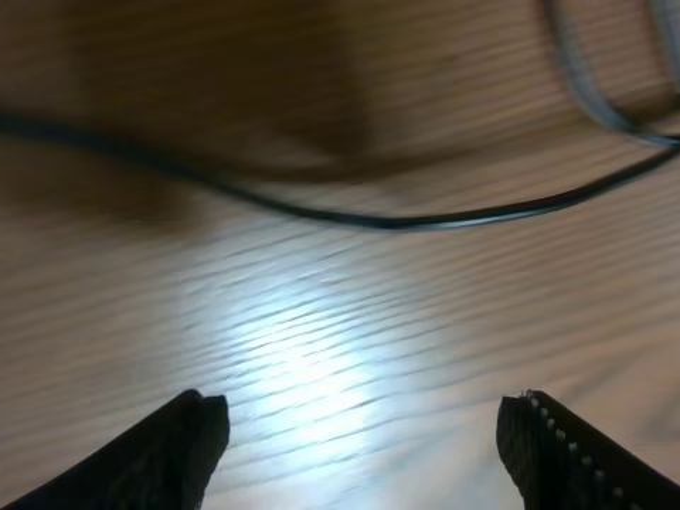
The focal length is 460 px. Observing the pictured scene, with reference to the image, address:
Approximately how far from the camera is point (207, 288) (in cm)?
13.9

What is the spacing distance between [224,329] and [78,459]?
0.203 ft

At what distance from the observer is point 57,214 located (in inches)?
4.91

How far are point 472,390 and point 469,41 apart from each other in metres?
0.121

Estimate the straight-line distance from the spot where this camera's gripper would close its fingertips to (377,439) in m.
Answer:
0.082

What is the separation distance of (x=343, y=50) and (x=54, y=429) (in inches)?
5.53

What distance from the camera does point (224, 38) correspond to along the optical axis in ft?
0.392

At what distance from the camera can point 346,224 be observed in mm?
141

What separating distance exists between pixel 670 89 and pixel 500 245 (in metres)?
0.079

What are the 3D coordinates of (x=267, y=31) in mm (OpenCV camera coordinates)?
(-19, -58, 121)

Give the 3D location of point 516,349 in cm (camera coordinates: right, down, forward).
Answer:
(6.7, 3.6, 17.0)

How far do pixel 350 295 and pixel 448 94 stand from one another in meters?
0.069

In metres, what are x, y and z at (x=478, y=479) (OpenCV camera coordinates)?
(0.057, 0.093, 0.186)

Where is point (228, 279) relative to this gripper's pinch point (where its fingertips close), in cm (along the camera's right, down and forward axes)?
(-3.8, -2.7, 4.4)

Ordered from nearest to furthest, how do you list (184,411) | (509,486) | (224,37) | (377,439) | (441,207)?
(184,411)
(224,37)
(441,207)
(377,439)
(509,486)

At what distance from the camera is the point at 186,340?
14.2 cm

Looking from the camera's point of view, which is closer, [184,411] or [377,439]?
[184,411]

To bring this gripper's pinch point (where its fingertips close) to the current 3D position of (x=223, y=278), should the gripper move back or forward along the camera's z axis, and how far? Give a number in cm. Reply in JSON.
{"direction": "forward", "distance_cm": 4.4}

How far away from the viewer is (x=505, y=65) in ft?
0.446

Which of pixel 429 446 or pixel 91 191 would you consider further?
pixel 429 446

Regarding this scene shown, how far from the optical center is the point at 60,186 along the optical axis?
0.123m

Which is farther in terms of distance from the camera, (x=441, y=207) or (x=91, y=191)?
(x=441, y=207)

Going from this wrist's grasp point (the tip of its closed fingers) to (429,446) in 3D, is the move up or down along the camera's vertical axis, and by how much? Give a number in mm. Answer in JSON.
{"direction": "down", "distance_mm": 40}

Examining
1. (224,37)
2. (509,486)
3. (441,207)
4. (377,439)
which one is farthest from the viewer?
(509,486)

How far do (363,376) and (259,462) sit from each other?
0.047 metres

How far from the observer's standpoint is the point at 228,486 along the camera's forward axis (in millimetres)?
162

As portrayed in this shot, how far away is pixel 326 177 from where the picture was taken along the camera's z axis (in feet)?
0.446
